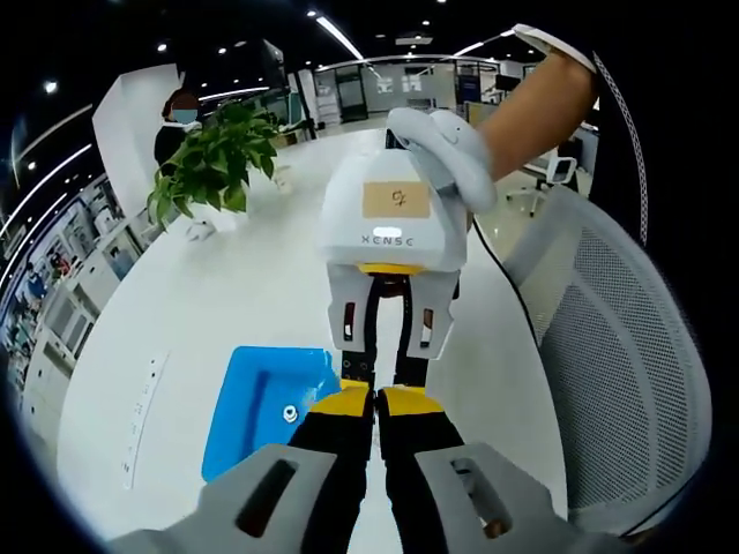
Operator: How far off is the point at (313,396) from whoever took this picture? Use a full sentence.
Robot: From where the picture was taken, the point at (313,396) is about 24.5 cm away.
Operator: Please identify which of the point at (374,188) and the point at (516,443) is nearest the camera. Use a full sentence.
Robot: In the depth comparison of the point at (374,188) and the point at (516,443), the closer one is the point at (374,188).
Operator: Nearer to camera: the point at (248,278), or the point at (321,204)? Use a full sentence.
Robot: In the comparison between the point at (248,278) and the point at (321,204), the closer to the camera is the point at (248,278).
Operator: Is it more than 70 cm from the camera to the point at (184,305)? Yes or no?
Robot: No
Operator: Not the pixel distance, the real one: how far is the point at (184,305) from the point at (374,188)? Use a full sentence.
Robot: distance from the point at (184,305) to the point at (374,188) is roughly 50.0 cm
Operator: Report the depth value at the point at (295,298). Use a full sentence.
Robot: The point at (295,298) has a depth from the camera of 36.5 cm.
